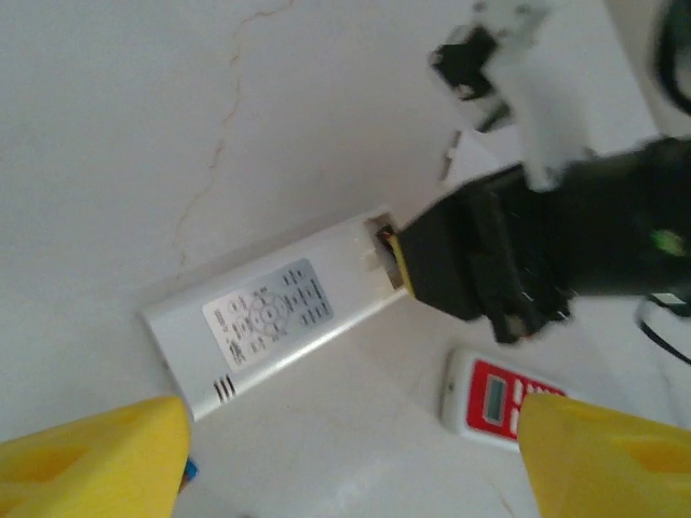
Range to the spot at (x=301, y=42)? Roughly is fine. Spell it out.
twenty-seven centimetres
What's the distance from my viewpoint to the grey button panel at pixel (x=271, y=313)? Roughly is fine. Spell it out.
twenty-one centimetres
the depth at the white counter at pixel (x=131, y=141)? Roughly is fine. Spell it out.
twenty-one centimetres
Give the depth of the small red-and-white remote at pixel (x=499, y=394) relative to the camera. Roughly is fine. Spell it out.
twenty-eight centimetres
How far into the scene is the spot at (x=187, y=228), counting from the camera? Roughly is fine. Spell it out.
twenty-two centimetres
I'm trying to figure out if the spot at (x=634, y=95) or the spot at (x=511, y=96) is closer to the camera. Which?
the spot at (x=511, y=96)
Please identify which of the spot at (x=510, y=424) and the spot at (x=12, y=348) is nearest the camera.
the spot at (x=12, y=348)
